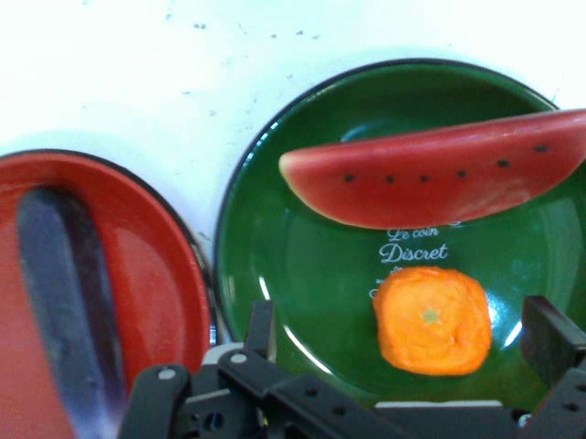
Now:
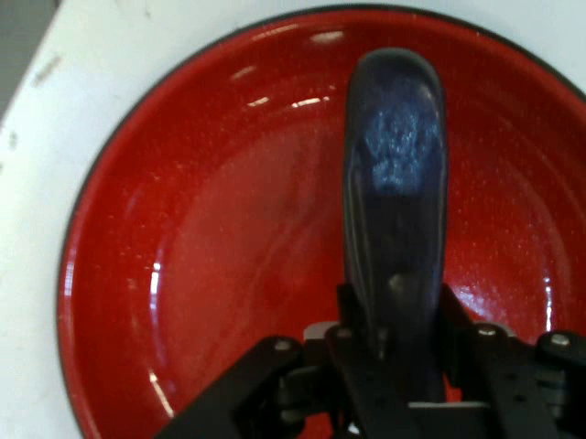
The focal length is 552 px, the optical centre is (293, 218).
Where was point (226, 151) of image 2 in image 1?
out of view
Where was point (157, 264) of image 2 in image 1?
out of view
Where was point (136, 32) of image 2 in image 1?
out of view
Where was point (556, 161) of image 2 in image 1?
[141, 216]
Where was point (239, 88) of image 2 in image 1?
out of view
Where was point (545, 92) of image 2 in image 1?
[111, 180]
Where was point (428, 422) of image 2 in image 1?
on the gripper
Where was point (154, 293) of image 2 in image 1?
out of view
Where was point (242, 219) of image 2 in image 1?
out of view
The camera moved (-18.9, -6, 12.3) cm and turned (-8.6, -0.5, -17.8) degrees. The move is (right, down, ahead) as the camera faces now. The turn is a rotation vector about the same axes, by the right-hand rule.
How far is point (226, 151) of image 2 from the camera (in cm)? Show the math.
Same point in image 1: out of view, so can't triangulate
Estimated depth ≈ 26.2 cm
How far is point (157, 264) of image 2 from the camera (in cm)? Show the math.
Same point in image 1: out of view, so can't triangulate
Estimated depth ≈ 26.2 cm
